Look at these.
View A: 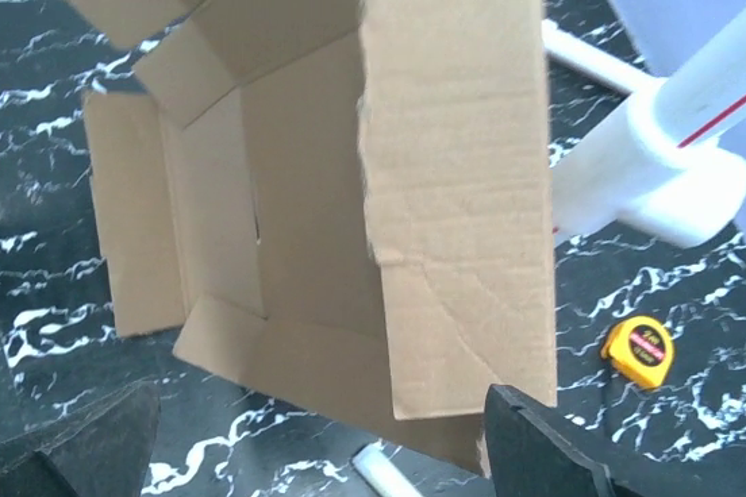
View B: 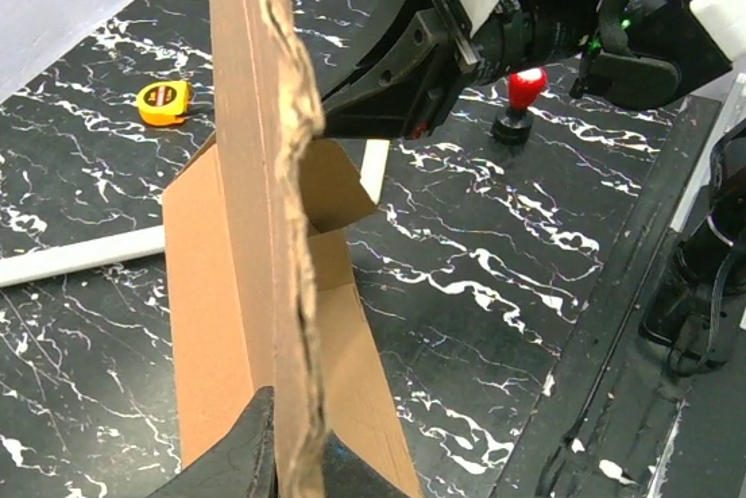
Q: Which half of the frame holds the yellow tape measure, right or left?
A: Left
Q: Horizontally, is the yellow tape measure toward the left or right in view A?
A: Right
